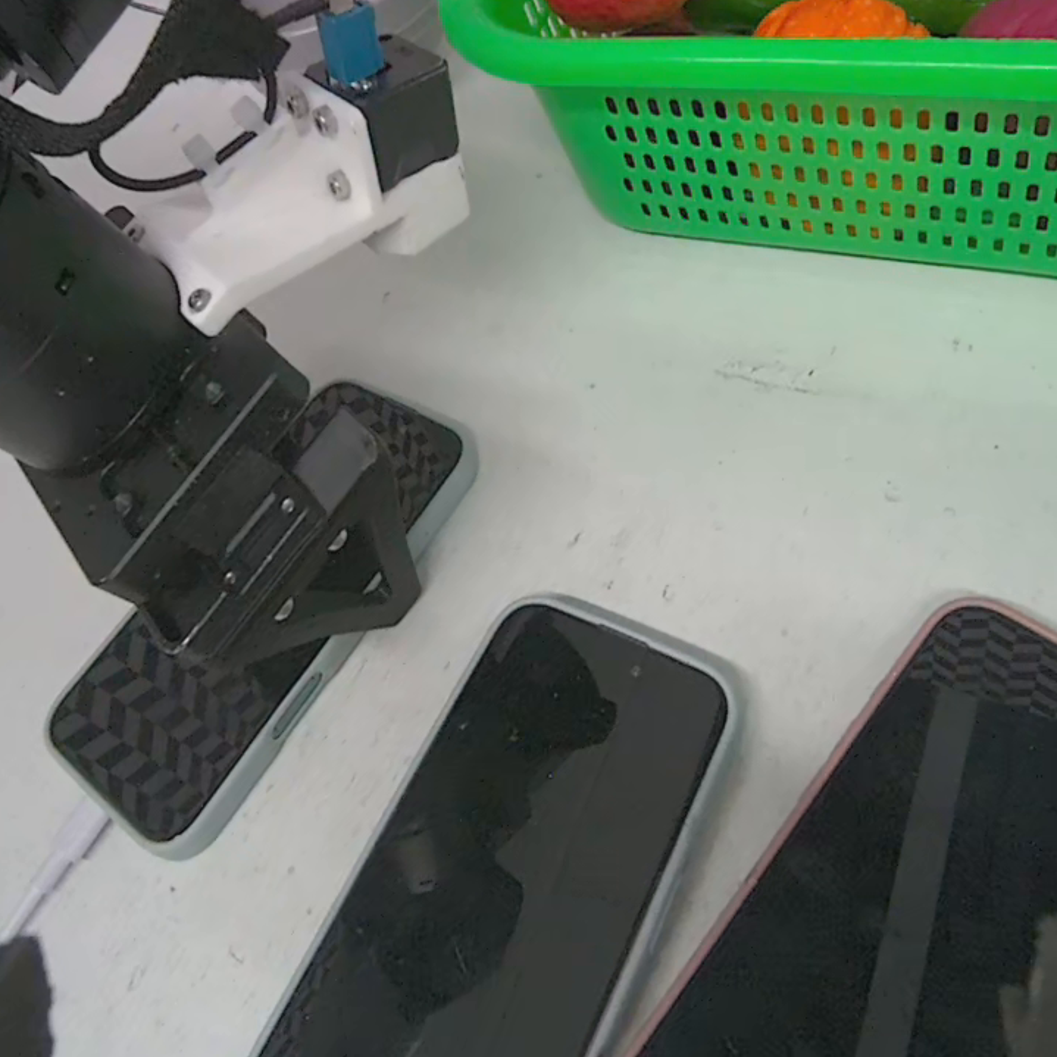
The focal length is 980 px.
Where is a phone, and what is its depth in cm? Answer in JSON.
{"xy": [437, 1037], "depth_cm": 22.3}
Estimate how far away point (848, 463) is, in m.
0.281
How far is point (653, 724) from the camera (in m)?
0.249
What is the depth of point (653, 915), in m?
0.220
